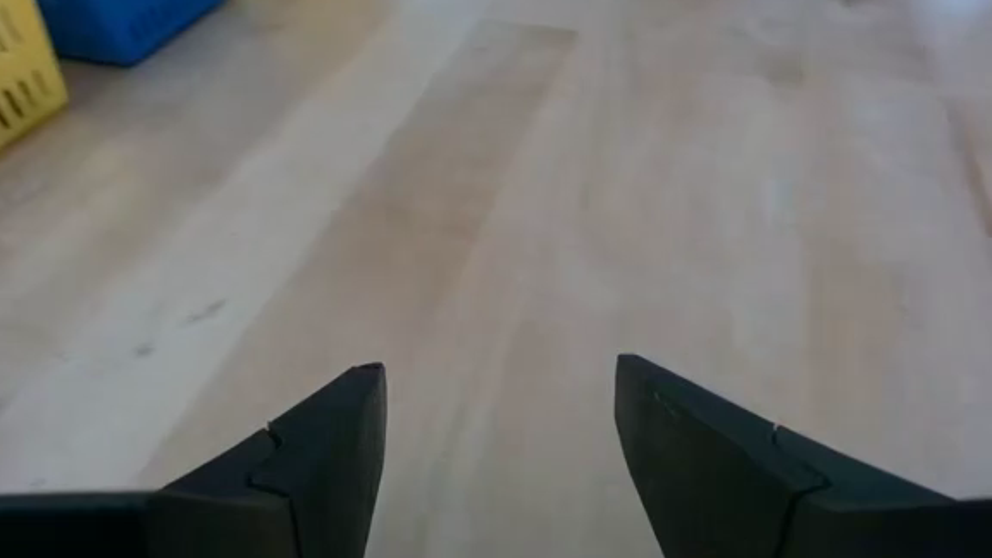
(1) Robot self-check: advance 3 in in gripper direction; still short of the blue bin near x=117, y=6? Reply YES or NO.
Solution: YES
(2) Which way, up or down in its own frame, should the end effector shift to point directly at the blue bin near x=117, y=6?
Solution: up
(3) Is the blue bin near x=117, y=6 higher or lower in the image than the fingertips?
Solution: higher
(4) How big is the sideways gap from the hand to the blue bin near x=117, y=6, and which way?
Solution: left 15.0 cm
